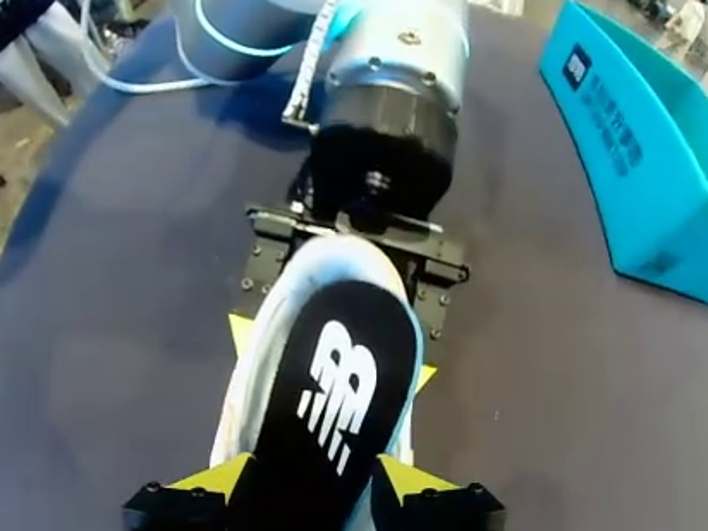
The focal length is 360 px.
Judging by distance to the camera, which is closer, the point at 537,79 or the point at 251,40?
the point at 251,40

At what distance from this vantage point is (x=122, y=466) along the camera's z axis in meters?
0.187

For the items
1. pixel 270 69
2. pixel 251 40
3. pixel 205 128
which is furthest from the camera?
pixel 270 69

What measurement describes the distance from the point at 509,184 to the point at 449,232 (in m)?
0.097

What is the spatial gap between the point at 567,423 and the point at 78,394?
385 mm

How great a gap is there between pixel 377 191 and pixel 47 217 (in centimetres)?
34.5

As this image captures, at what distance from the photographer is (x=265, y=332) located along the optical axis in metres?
0.150

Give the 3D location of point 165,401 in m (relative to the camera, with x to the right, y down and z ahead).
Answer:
(-0.130, 0.091, 0.213)

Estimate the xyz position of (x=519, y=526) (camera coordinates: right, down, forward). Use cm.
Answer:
(12.8, 18.0, 19.1)

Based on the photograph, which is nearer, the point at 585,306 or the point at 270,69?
the point at 585,306

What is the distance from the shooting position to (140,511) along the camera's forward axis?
6.3 cm

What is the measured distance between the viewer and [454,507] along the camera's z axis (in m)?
0.077

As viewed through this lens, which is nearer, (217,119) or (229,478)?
(229,478)

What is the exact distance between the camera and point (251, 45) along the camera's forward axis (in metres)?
0.249

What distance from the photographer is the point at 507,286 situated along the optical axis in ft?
0.900

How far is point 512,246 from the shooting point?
11.50 inches

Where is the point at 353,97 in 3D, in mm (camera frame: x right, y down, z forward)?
(1, -75, 149)

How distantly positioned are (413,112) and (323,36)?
0.128 metres

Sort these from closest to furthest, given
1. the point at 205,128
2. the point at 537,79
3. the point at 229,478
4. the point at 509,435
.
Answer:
the point at 229,478 < the point at 509,435 < the point at 205,128 < the point at 537,79

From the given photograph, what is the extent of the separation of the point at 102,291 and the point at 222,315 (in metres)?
0.113

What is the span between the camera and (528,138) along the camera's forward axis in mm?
364

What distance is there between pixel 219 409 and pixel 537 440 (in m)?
0.232

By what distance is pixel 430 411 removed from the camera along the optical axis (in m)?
0.227
